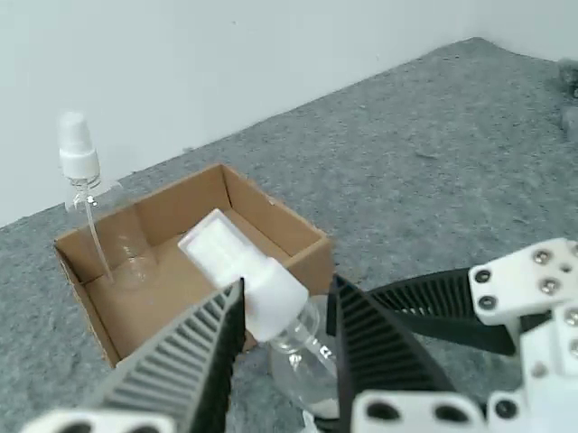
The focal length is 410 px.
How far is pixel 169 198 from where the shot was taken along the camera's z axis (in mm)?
389

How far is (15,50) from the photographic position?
39.7cm

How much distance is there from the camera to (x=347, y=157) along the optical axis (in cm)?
47.5

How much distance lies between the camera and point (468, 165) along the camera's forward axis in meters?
0.44

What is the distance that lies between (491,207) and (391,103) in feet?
0.76

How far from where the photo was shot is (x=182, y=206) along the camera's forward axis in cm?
40.0

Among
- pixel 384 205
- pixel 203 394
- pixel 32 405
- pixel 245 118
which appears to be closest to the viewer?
pixel 203 394

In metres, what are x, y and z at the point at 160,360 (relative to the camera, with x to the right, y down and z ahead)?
(-0.028, 0.031, 0.091)

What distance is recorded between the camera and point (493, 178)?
16.36 inches

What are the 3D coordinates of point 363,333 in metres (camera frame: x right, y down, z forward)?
(0.018, 0.026, 0.095)

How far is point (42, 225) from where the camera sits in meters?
0.45

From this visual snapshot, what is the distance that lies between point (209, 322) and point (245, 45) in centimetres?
48.5

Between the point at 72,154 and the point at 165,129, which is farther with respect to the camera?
the point at 165,129

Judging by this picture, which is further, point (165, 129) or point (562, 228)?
point (165, 129)

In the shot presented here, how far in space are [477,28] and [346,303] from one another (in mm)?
767

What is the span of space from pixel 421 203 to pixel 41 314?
0.36 meters

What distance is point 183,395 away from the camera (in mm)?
81
